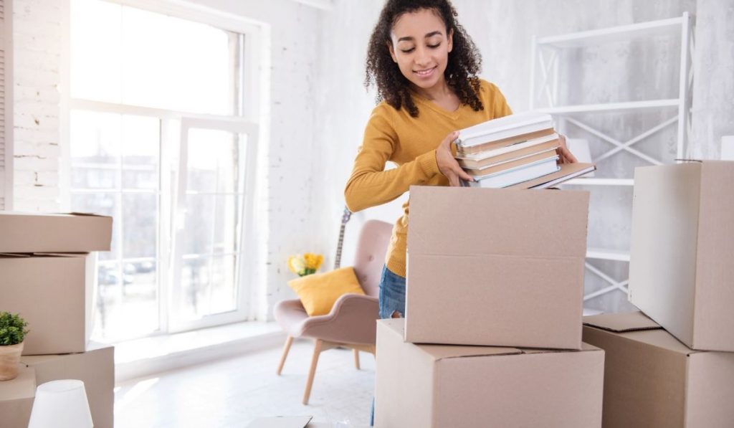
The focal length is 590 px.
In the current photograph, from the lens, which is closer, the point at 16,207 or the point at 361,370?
the point at 16,207

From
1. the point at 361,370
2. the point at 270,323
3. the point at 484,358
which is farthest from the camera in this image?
the point at 270,323

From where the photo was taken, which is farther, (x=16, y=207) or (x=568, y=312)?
(x=16, y=207)

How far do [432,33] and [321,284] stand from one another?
2356 millimetres

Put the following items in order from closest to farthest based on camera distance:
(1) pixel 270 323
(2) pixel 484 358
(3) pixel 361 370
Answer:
1. (2) pixel 484 358
2. (3) pixel 361 370
3. (1) pixel 270 323

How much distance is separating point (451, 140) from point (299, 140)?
11.4 ft

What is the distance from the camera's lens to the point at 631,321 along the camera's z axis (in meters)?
1.28

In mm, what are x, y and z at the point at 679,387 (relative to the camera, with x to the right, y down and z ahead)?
(557, 309, 1058)

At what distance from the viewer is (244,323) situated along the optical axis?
4.36 m

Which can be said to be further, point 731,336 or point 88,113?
point 88,113

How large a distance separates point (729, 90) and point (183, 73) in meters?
3.18

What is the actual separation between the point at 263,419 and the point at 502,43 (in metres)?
2.80

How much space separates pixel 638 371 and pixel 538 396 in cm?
24

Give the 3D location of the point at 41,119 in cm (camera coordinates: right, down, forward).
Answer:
(-173, -50, 315)

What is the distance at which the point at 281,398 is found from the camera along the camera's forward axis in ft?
10.4

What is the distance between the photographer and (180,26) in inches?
156

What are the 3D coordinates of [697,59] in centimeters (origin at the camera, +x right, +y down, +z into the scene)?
(138, -65, 248)

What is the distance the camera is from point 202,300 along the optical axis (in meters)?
4.18

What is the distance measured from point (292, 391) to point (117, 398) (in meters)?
0.92

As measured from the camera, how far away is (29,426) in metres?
1.35

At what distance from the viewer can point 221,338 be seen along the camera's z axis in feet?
12.9

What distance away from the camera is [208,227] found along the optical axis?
4.18m

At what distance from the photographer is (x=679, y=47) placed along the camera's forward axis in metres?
2.77
